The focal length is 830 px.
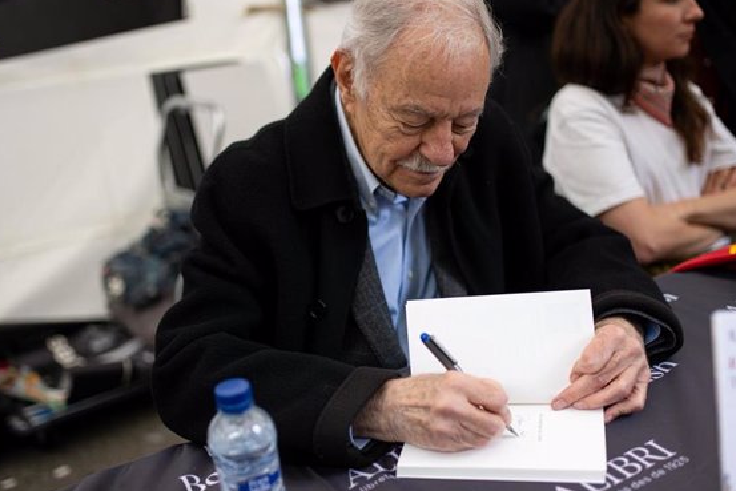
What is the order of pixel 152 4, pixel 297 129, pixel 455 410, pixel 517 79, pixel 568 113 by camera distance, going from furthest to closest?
1. pixel 152 4
2. pixel 517 79
3. pixel 568 113
4. pixel 297 129
5. pixel 455 410

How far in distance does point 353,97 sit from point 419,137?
15cm

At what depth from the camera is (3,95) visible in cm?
346

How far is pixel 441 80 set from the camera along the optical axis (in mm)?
1243

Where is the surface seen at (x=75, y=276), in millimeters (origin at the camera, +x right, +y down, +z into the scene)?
(-1320, 139, 3754)

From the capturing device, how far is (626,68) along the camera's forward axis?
2193mm

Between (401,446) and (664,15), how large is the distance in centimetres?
156

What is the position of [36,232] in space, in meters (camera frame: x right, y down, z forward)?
(-1.44, -0.06, 3.62)

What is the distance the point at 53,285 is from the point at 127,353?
78cm

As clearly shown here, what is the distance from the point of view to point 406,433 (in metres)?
1.10

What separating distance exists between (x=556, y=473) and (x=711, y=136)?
1.64 metres

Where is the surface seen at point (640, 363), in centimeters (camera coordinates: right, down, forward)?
(40, 17, 121)

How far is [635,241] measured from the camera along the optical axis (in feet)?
6.83

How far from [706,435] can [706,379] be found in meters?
0.17

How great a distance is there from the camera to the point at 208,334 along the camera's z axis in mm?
1224

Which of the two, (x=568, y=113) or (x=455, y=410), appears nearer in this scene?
(x=455, y=410)

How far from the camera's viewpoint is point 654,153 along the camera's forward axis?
7.31 feet

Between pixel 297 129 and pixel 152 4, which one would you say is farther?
pixel 152 4

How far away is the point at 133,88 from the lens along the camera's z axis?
3767 mm

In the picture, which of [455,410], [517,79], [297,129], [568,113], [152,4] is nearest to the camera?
[455,410]

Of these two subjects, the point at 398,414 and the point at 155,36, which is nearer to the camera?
the point at 398,414

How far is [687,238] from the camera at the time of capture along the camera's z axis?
2.09 m

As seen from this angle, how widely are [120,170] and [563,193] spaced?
2277mm
